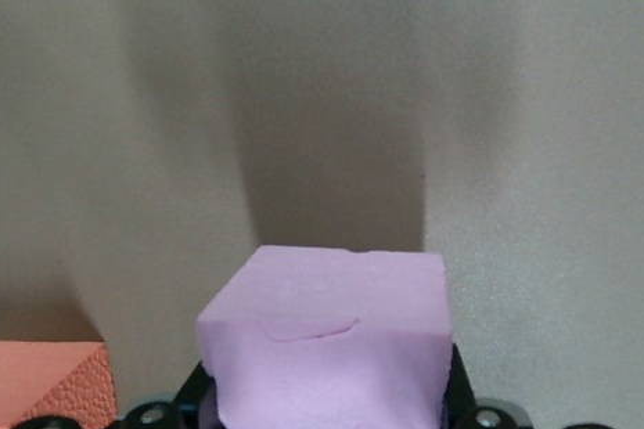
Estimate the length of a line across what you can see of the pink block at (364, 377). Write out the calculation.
Real size ≈ 5.6 cm
Edge pixels: (215, 377), (446, 377)
Size in the image = 446 − 215 = 231 px
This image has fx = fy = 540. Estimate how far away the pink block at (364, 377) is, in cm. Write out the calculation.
Distance = focal length × real size / size in the image = 540 × 5.6 / 231 = 13.1 cm
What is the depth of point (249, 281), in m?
0.150
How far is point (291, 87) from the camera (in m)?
0.207
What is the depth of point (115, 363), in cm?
24.7
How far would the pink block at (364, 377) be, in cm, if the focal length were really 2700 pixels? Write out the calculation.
Distance = focal length × real size / size in the image = 2700 × 5.6 / 231 = 65.5 cm
